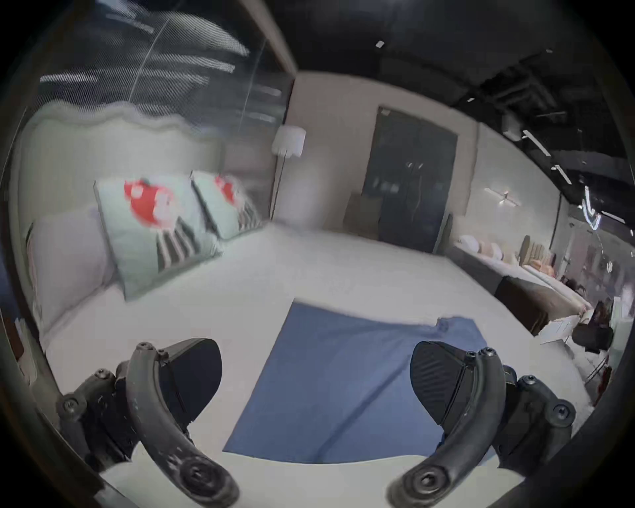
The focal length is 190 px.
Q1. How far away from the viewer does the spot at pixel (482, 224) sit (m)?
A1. 2.43

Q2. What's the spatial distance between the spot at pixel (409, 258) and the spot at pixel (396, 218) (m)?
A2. 1.88

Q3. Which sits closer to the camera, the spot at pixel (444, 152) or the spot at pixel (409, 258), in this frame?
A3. spot at pixel (409, 258)

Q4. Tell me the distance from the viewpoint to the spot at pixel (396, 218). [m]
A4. 2.79

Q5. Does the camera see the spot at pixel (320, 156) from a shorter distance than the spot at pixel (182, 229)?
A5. No.

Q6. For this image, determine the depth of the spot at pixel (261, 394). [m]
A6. 0.24

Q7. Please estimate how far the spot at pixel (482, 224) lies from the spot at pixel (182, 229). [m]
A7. 3.84

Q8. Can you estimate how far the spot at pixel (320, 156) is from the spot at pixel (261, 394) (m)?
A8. 2.88

